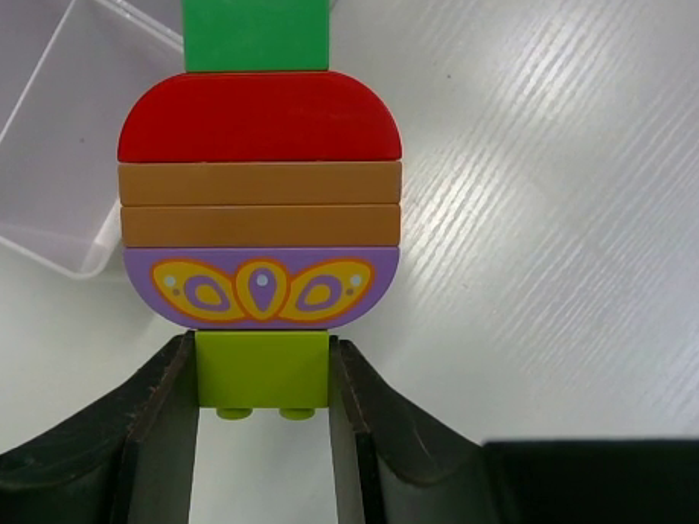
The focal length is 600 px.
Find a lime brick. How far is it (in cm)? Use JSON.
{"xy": [261, 366], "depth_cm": 14.3}
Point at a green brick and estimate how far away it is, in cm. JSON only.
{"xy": [256, 23], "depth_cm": 12.6}
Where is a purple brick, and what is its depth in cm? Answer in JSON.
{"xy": [261, 285], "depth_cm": 13.6}
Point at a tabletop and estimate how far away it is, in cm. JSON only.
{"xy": [561, 140], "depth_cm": 25.7}
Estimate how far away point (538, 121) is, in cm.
26.0
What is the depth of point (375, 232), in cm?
13.1
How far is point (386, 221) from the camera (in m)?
0.13
